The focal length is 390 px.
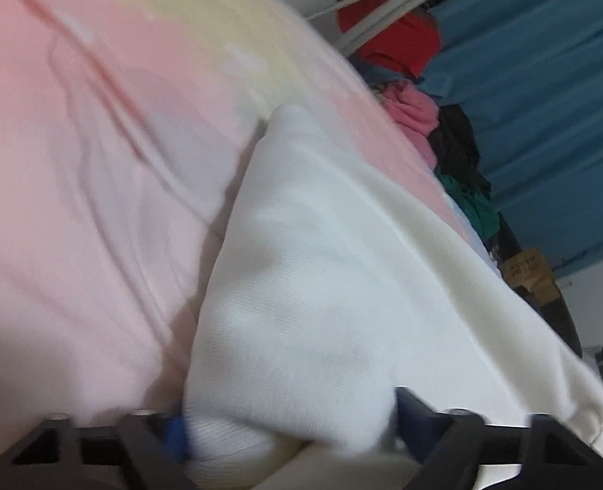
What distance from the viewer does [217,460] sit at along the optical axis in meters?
0.109

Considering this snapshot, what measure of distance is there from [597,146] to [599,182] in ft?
0.739

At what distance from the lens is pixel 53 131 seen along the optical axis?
16.4cm

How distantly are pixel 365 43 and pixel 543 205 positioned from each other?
4.411 feet

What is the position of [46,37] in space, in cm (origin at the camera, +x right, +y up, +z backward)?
(-16.3, 14.3, -18.5)

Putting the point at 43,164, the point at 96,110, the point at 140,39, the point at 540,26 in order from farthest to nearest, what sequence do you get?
the point at 540,26 > the point at 140,39 > the point at 96,110 > the point at 43,164

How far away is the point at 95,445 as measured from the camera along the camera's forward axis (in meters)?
0.077

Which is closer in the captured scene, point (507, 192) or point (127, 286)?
point (127, 286)

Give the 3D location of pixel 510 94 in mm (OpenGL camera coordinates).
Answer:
(971, 749, -1547)

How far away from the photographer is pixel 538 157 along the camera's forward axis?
5.571ft

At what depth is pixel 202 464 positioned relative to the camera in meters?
0.109

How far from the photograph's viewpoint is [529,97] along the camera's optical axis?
60.07 inches

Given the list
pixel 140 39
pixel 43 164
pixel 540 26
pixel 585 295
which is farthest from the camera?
pixel 585 295

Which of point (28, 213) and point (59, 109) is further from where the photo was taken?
point (59, 109)

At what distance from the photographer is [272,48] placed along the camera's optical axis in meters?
0.448

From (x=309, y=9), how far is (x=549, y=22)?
1.077 m

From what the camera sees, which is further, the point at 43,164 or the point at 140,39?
the point at 140,39

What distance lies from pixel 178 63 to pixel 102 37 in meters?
0.070

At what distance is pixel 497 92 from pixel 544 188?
24.06 inches

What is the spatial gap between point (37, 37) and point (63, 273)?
0.171 meters

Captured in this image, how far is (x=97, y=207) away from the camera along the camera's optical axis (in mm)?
164

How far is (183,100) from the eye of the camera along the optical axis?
0.828ft

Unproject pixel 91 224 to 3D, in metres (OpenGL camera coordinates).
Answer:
(-0.095, 0.012, -0.158)
